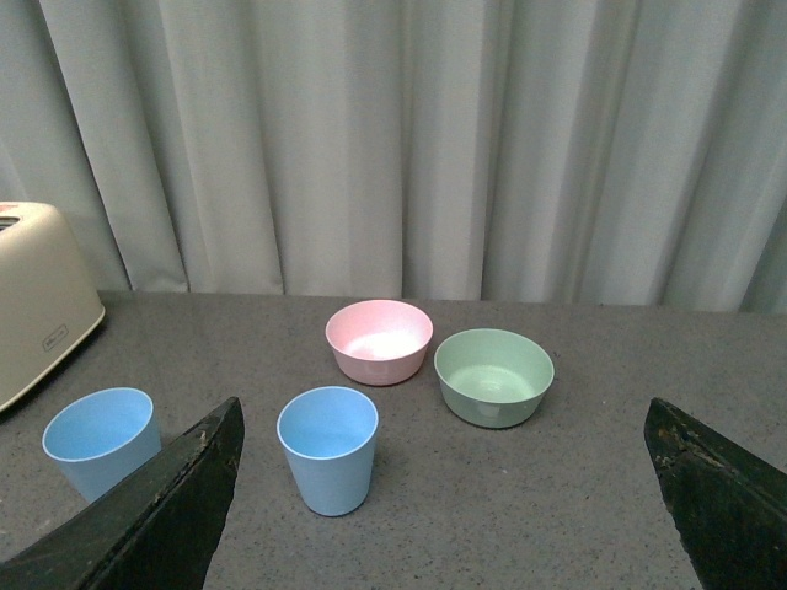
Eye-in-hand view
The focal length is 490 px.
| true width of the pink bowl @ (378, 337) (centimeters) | 11.3 |
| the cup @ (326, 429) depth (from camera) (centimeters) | 41.7 |
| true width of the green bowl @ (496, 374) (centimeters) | 12.0 |
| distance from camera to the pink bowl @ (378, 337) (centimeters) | 60.9 |
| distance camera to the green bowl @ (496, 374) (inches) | 21.5 |
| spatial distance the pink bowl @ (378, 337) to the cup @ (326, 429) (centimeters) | 20.6 |
